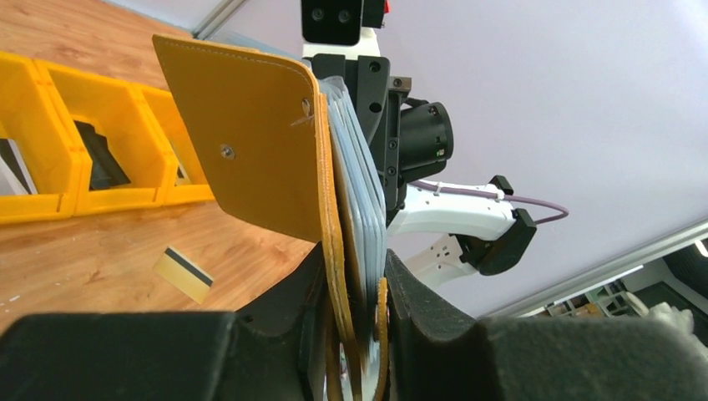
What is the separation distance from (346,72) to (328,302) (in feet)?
0.57

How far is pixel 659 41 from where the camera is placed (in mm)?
691

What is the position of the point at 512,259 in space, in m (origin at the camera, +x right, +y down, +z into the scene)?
(0.214, 0.078, 0.507)

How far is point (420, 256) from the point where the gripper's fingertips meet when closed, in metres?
0.44

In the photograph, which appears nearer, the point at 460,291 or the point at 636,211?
the point at 636,211

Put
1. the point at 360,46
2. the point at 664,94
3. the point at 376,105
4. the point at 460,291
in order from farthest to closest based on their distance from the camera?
1. the point at 460,291
2. the point at 664,94
3. the point at 360,46
4. the point at 376,105

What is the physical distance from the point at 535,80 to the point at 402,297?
82.2cm

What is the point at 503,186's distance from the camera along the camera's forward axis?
1.587 feet

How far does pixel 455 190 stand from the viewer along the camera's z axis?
0.44 meters

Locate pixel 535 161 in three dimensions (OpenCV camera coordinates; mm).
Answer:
(389, -94, 796)

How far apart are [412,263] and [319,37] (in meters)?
0.41

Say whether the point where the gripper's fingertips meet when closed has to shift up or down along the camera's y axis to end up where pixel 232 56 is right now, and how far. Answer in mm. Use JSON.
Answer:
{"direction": "up", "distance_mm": 71}

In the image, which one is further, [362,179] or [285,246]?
[285,246]

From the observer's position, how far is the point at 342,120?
118 millimetres

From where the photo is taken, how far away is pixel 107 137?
0.52 m

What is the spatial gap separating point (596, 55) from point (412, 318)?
869 millimetres

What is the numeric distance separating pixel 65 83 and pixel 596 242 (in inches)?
38.78

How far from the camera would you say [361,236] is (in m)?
0.11

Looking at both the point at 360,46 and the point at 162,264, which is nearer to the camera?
the point at 360,46

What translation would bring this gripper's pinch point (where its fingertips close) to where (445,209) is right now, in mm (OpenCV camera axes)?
(100, -13, 270)

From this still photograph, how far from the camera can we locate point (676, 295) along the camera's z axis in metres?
4.50

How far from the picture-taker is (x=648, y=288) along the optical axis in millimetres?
4867

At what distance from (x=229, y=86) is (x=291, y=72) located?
0.03m

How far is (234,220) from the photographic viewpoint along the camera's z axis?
2.217 feet

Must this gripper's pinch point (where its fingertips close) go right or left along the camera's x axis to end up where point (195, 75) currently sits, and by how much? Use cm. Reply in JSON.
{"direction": "left", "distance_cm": 6.2}

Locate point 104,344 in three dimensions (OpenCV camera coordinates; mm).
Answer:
(-23, 13, 32)

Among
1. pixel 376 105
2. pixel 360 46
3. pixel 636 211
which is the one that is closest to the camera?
pixel 376 105
